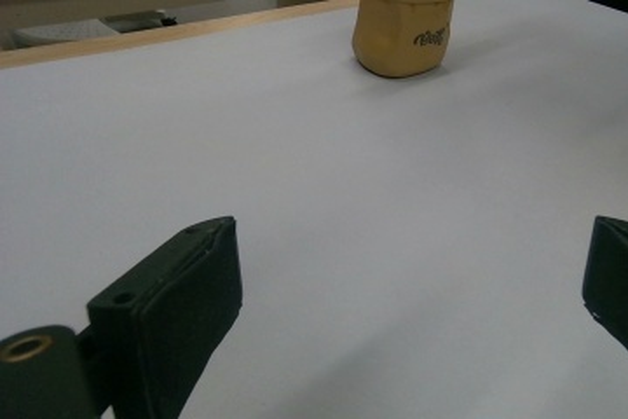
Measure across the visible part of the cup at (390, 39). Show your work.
Real span ≈ 8.2 cm
Endpoints: (353, 39), (449, 39)
Span in pixels = 449 − 353 = 96 px
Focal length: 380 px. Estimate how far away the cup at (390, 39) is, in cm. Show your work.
Distance from the camera = focal length × real span / span in pixels = 380 × 8.2 / 96 = 32.5 cm
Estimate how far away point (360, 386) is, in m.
0.14
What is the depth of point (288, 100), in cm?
28.5
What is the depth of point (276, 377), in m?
0.14
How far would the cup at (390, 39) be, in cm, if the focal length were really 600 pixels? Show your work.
Distance from the camera = focal length × real span / span in pixels = 600 × 8.2 / 96 = 51.2 cm
